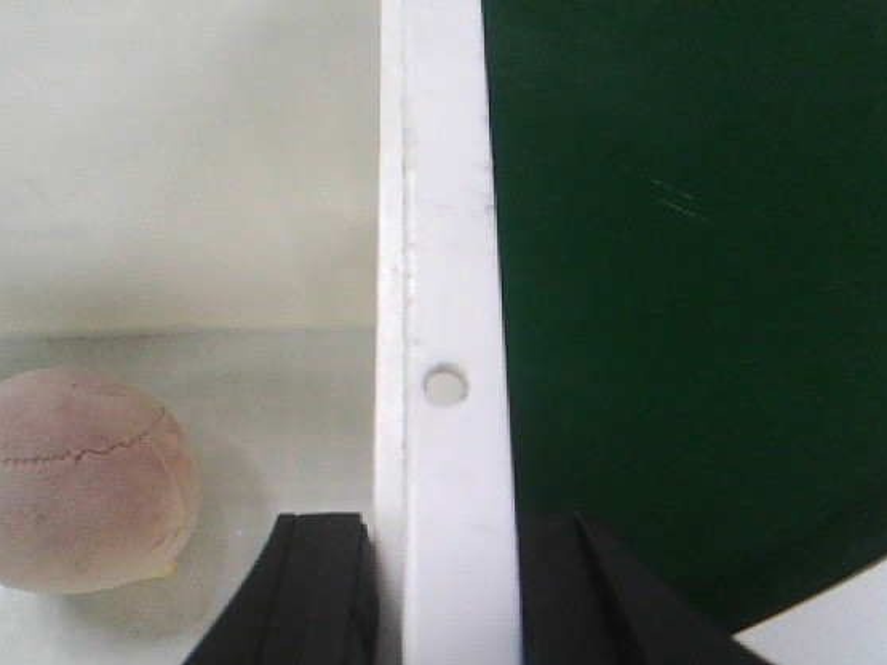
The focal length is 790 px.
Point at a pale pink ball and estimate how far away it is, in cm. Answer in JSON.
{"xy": [66, 478], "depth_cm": 27.4}
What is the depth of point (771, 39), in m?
0.540
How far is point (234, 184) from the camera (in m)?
0.260
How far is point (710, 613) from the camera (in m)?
0.373
